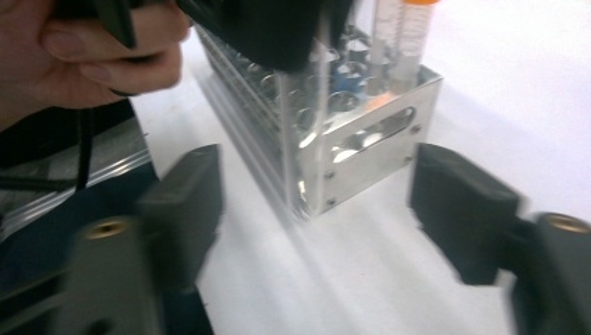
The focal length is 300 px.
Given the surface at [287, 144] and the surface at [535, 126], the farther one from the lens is the surface at [535, 126].
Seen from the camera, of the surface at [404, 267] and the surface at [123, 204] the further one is the surface at [123, 204].
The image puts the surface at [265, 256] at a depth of 0.206 m.
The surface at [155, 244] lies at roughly 0.073 m from the camera.
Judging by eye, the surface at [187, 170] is 0.087 m from the camera.
